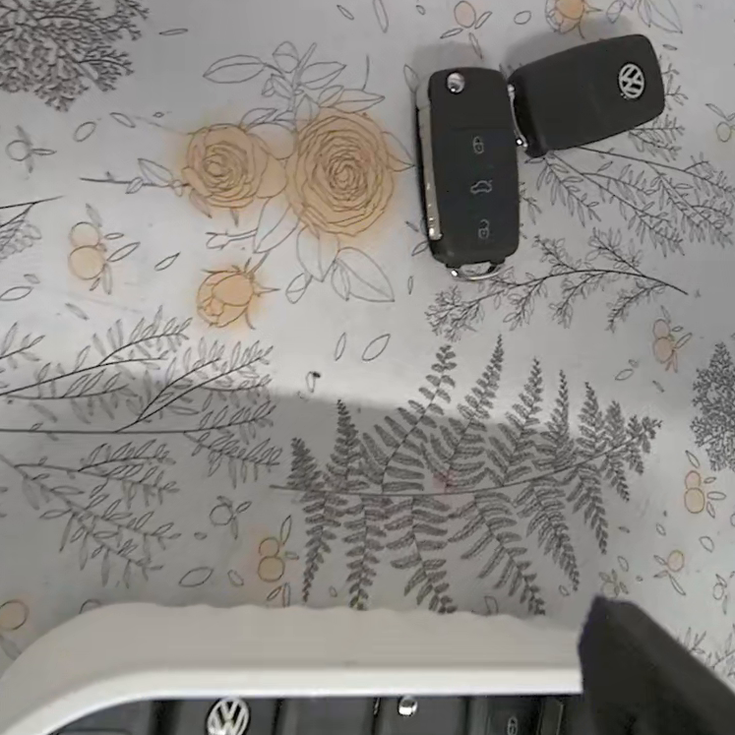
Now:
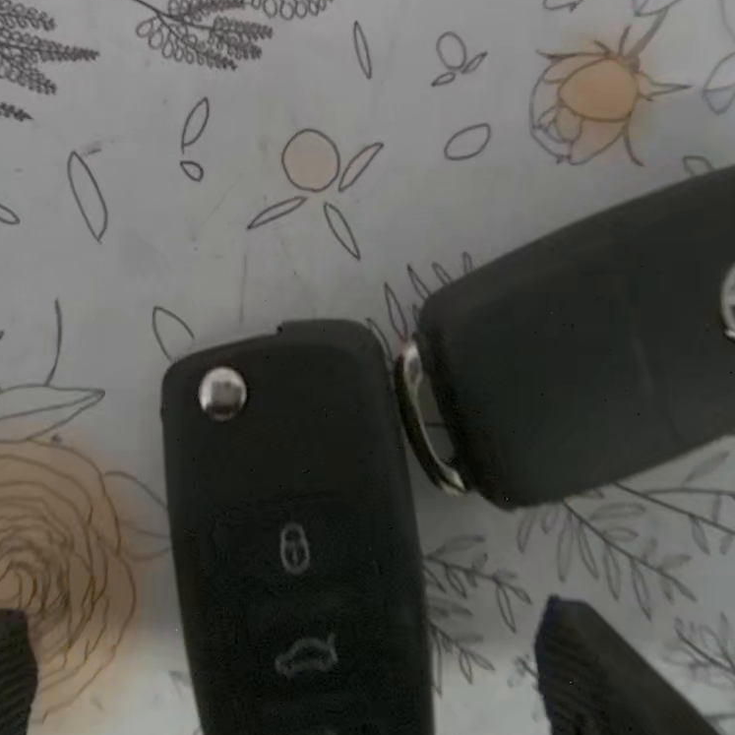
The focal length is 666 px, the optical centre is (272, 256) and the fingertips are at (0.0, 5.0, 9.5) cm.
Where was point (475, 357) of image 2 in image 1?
[535, 86]
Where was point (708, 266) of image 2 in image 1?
[615, 65]
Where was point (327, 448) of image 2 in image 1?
[490, 109]
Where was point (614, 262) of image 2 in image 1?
[583, 57]
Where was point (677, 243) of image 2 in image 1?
[604, 54]
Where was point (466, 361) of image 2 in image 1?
[532, 88]
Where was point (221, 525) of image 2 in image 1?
[451, 134]
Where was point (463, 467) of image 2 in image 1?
[527, 135]
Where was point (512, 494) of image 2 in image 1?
[544, 149]
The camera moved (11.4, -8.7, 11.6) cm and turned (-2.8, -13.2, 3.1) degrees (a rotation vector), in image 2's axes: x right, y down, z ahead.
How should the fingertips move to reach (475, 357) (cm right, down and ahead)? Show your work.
In image 1: (535, 86)
Lens distortion: small, but non-square pixels can throw off triangulation
Estimated depth ~ 9.1 cm
Right of the camera = (x - centre x) * depth / focal length = (475 - 272) * 9.1 / 666 = 2.8 cm
Down from the camera = (y - centre y) * depth / focal length = (357 - 256) * 9.1 / 666 = 1.4 cm
From the fingertips = (right, down, depth) - fingertips = (2.8, 1.4, 9.1) - (0.0, 5.0, 9.5) = (2.8, -3.6, -0.4) cm
Between the fingers? no
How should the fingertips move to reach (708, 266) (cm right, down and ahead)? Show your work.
In image 1: (615, 65)
Lens distortion: small, but non-square pixels can throw off triangulation
Estimated depth ~ 9.1 cm
Right of the camera = (x - centre x) * depth / focal length = (708 - 272) * 9.1 / 666 = 6.0 cm
Down from the camera = (y - centre y) * depth / focal length = (266 - 256) * 9.1 / 666 = 0.1 cm
From the fingertips = (right, down, depth) - fingertips = (6.0, 0.1, 9.1) - (0.0, 5.0, 9.5) = (6.0, -4.9, -0.4) cm
Between the fingers? no
